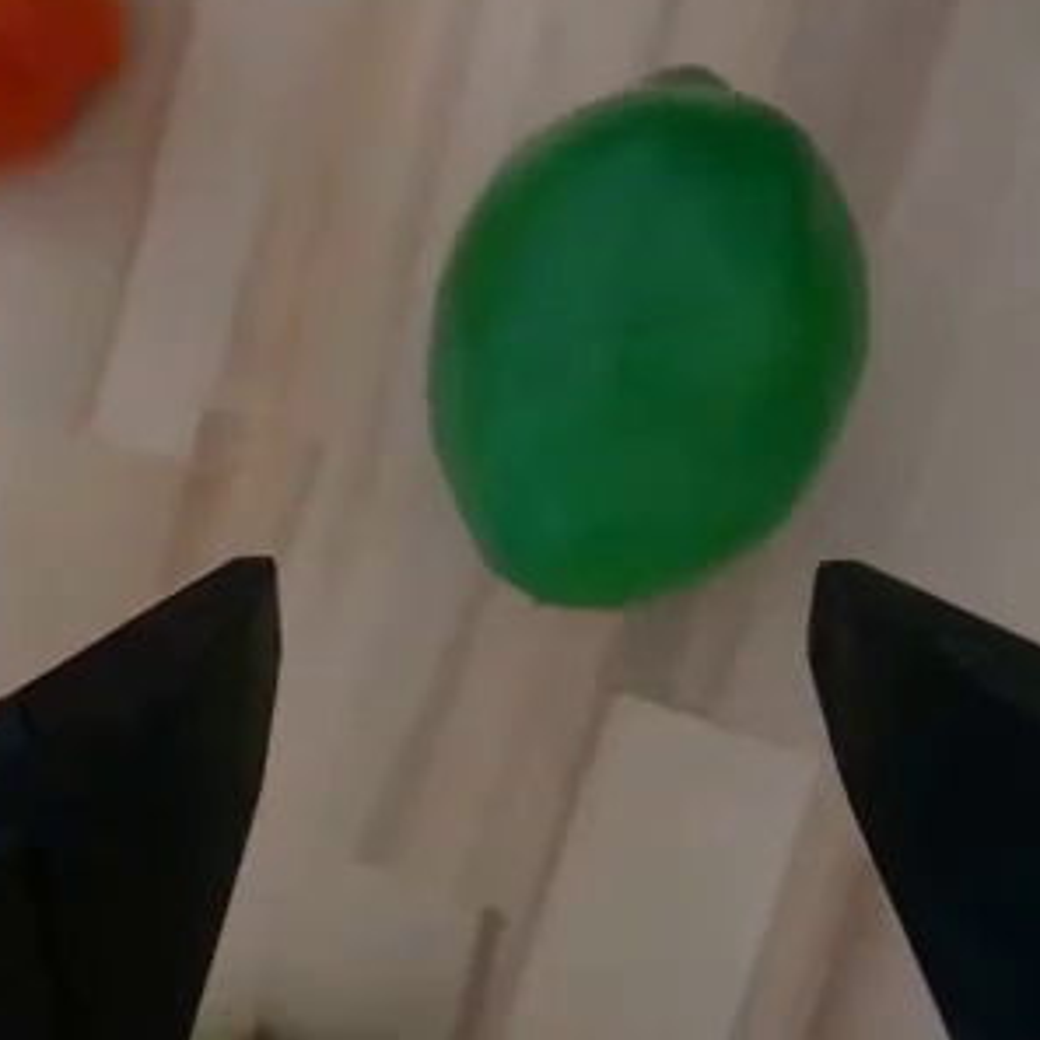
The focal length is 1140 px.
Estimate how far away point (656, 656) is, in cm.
22.1
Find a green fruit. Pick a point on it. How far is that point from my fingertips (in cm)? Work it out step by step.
Where the fingertips would meet: at (568, 622), depth: about 11.0 cm
Green fruit: at (656, 337), depth: about 16.3 cm
Ahead = object depth - fingertip depth = 16.3 - 11.0 = 5.3 cm
Right of the fingertips: about 1.8 cm
Down from the fingertips: about -3.1 cm
Total distance = sqrt(ahead^2 + right^2 + down^2) = sqrt(5.3^2 + 1.8^2 + (-3.1)^2) = 6.4 cm
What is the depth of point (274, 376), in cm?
22.9
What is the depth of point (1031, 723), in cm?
7.3
